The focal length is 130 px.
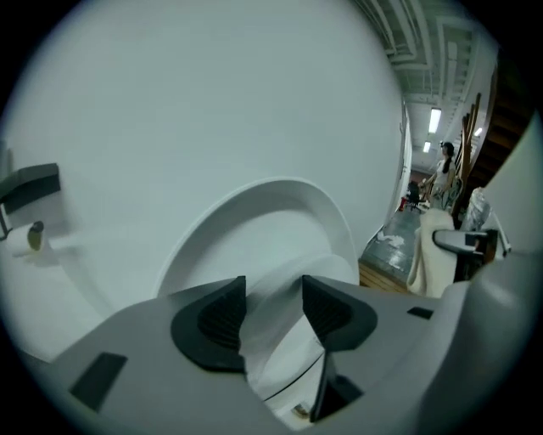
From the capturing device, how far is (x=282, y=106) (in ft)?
0.550

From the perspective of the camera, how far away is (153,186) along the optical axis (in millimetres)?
117

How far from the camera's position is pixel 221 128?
13.9 cm

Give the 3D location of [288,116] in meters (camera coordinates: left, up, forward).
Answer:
(-0.026, 0.162, 0.177)

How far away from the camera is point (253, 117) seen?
0.154m

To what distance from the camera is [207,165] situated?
0.143 metres

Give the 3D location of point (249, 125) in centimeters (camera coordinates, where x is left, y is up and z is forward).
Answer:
(3.1, 12.7, 15.5)

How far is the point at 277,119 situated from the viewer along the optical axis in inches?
6.72

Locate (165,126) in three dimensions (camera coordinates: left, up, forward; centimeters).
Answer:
(12.6, 10.7, 10.6)

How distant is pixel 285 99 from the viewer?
16.7 cm

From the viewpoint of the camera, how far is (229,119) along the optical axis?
14.0 cm

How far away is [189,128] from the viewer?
0.397ft
